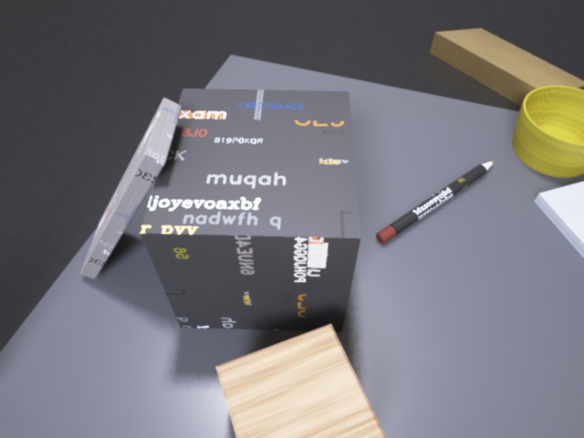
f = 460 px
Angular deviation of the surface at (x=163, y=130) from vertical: 57 deg
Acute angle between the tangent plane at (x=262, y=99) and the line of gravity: 90 deg
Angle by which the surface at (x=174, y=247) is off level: 90 deg
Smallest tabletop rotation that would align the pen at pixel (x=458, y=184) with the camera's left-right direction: 37 deg
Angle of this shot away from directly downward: 39 deg
